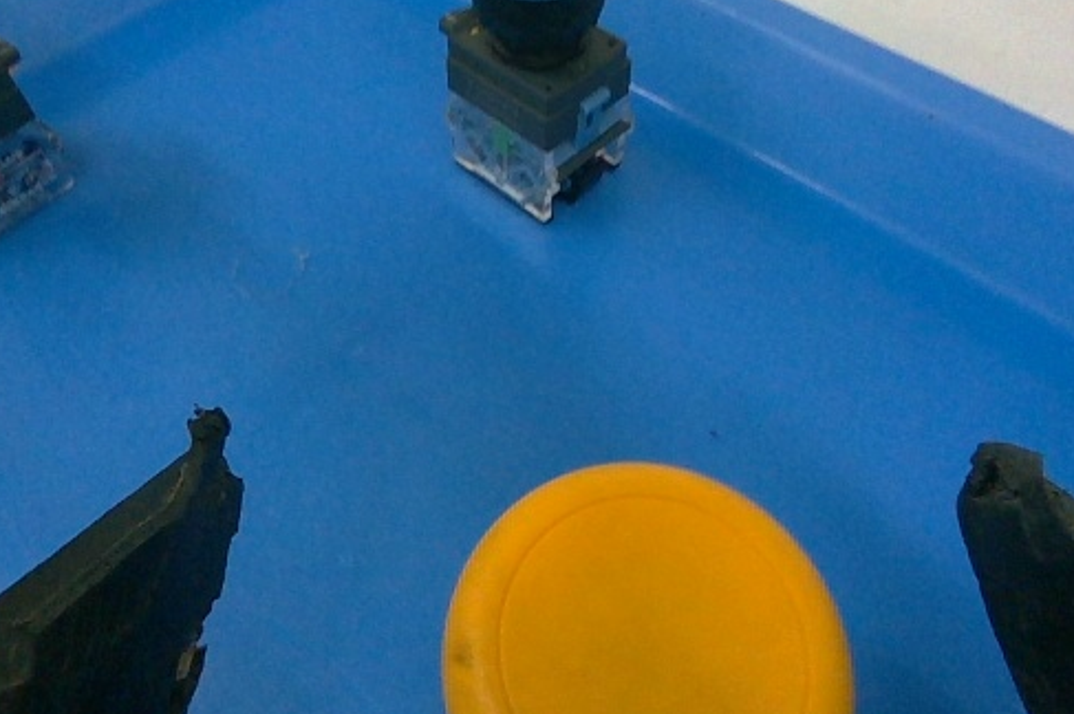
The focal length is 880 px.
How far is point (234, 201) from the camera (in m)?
0.22
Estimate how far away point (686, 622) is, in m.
0.08
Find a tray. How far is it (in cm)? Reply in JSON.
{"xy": [845, 274], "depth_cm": 20.2}
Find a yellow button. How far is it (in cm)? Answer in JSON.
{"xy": [645, 629], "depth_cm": 8.1}
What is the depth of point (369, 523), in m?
0.17
